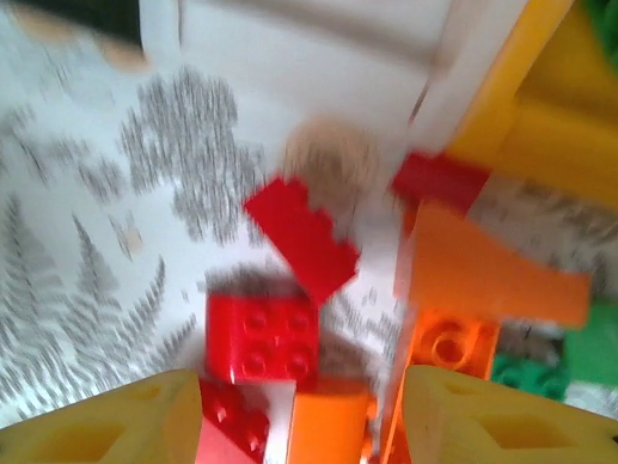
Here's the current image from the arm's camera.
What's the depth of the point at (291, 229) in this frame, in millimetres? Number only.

170

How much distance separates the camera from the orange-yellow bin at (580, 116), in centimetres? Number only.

16.0

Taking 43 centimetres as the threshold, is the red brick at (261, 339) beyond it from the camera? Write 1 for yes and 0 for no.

0

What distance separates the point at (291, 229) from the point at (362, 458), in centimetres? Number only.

10.5

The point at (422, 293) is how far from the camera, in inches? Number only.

6.7

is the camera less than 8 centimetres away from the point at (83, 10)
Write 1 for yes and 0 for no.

0

